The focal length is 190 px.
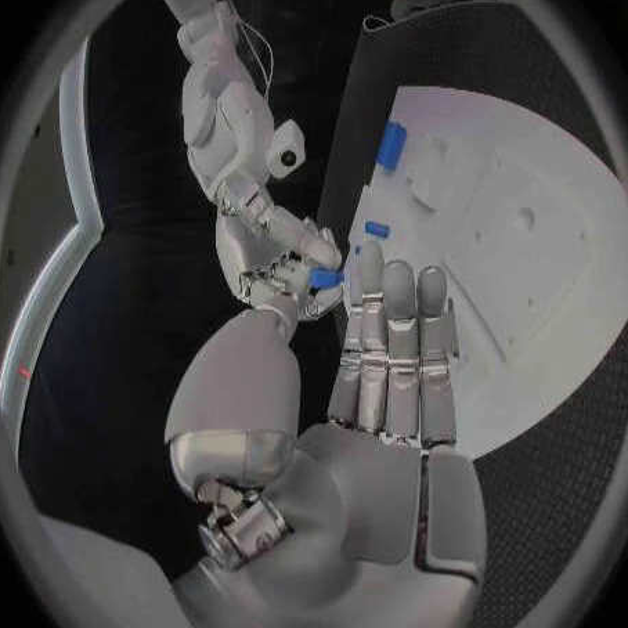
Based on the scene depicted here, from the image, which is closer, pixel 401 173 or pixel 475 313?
pixel 475 313

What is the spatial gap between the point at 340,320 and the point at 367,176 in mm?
281

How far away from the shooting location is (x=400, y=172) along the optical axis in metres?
0.242

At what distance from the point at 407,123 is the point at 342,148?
0.959 feet

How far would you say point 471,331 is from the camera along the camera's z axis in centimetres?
14.2

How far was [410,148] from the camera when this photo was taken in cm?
21.3

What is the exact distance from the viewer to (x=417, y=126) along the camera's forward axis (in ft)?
0.633

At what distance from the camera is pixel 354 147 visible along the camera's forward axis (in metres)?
0.389

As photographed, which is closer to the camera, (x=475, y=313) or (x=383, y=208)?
(x=475, y=313)

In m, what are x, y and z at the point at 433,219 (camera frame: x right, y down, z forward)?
(0.145, -0.094, 0.189)

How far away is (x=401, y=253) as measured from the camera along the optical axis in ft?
0.802

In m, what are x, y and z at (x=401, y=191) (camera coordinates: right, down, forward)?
(0.132, -0.150, 0.242)

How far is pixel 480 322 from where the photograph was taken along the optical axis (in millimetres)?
133

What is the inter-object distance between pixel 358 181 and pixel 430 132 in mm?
216

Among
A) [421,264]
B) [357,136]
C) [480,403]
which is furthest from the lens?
[357,136]

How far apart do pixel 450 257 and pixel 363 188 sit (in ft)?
0.856

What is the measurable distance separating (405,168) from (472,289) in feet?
0.587

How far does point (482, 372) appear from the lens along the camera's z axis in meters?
0.127

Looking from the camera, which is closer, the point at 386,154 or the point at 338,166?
the point at 386,154

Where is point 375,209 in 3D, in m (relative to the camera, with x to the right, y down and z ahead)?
(0.109, -0.150, 0.303)

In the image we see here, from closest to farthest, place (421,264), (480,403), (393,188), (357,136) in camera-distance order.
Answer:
(480,403) → (421,264) → (393,188) → (357,136)

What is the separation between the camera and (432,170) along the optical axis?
0.179 metres

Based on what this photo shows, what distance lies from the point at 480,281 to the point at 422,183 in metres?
0.126
